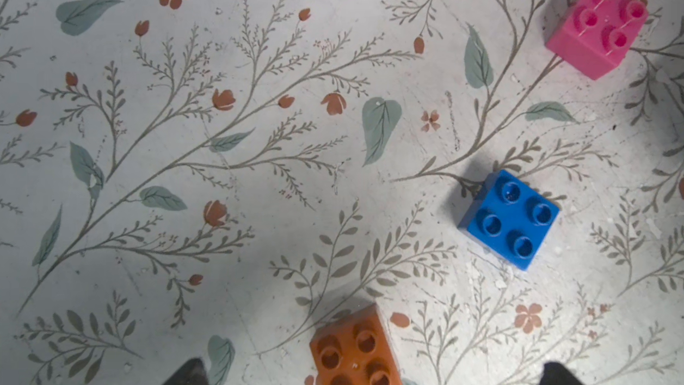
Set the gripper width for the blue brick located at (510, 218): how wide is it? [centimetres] 3.4
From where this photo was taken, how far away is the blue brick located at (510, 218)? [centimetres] 16.3
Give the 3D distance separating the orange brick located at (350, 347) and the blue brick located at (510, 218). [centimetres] 8.7
